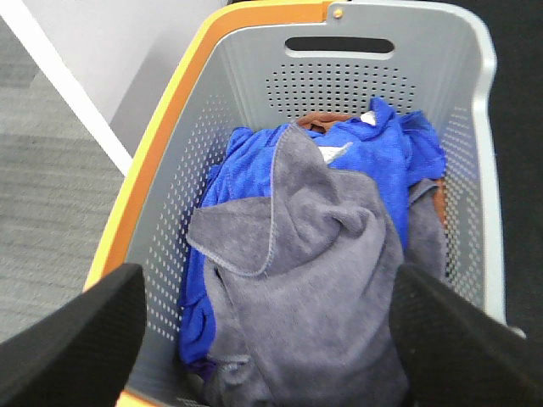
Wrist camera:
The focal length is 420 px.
(1) is it lined up with the grey perforated basket @ (339, 76) within 5 cm or not
(yes/no)
Solution: No
(2) is it lined up with the brown cloth @ (318, 121) within 4 cm or not
(yes/no)
Solution: No
(3) What is the remaining forward travel for the fingers to reach the brown cloth @ (318, 121), in centimeters?
Solution: Approximately 41 cm.
(4) Distance from the end of the fingers to the bright blue cloth @ (373, 153), please. Use centimeters.
Solution: 36 cm, roughly.
(5) How far away from the fingertips is the towel @ (314, 281), in centimeters?
Solution: Estimated at 22 cm.
(6) Moving forward 80 cm along where it's aimed, does the hand stay short of the grey perforated basket @ (339, 76)? (yes/no)
Solution: No
